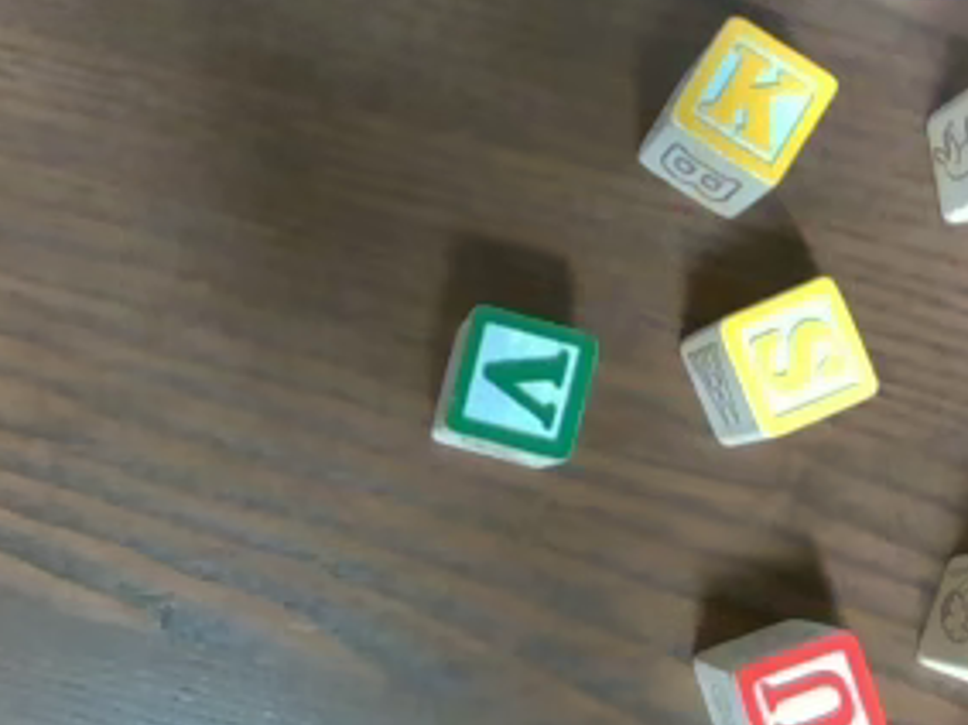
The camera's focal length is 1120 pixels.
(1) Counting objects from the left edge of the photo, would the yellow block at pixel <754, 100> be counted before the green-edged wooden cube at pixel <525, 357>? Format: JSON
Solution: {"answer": "no"}
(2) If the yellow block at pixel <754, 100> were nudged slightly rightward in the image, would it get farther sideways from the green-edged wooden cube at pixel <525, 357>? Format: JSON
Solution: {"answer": "yes"}
